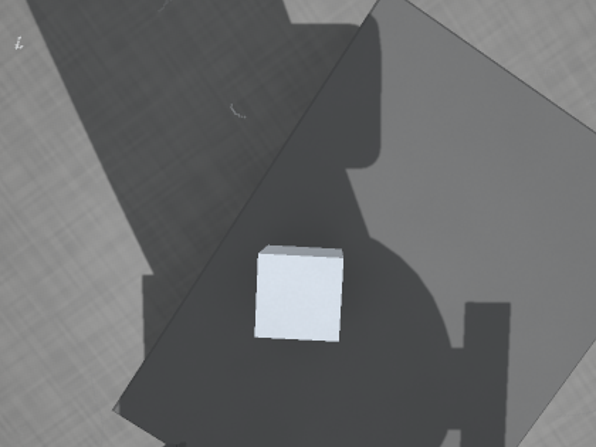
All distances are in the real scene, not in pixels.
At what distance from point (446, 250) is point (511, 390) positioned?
0.146ft

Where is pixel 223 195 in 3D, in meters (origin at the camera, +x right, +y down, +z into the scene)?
(-0.024, -0.009, 0.170)

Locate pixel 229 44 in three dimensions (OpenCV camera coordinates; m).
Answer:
(-0.021, -0.056, 0.167)

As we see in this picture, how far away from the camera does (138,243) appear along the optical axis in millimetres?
173

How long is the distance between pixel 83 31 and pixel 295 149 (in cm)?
8.2

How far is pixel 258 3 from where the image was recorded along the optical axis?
166 mm

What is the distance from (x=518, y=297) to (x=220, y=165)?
99 mm

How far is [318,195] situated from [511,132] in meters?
0.055

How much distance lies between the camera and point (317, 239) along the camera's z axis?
14.3 cm

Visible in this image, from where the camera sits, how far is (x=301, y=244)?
143 mm

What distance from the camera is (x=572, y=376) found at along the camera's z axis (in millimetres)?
166

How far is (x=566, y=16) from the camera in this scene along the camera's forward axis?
0.526ft

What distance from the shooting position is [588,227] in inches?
5.44

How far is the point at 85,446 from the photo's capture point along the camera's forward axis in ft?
0.584
